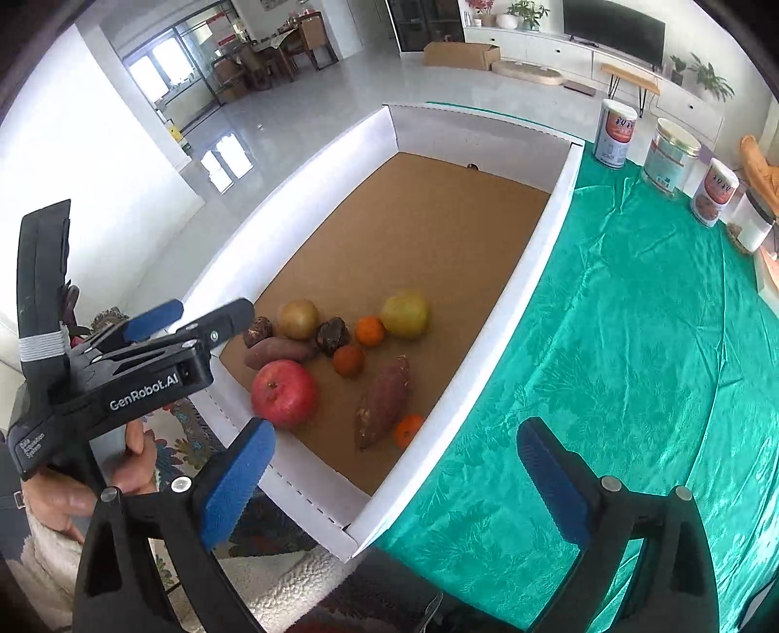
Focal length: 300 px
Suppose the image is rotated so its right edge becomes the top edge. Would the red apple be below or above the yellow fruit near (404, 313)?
Below

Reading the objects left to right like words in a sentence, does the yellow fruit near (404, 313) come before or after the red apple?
After

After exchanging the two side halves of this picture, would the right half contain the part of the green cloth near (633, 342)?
No

